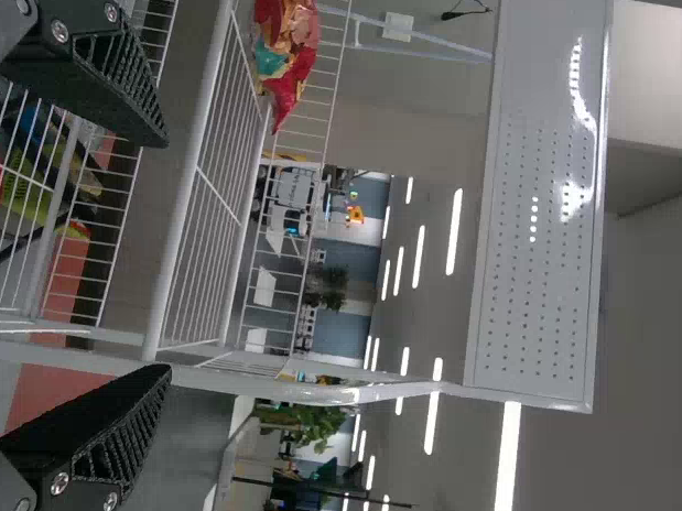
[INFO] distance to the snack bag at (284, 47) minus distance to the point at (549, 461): -7.7 feet
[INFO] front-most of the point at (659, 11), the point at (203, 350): the point at (203, 350)
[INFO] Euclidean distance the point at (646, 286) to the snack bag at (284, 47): 8.0 feet
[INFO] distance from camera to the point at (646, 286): 7.3 feet
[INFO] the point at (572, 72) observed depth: 2.3 feet
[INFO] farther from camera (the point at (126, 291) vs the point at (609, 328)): the point at (609, 328)
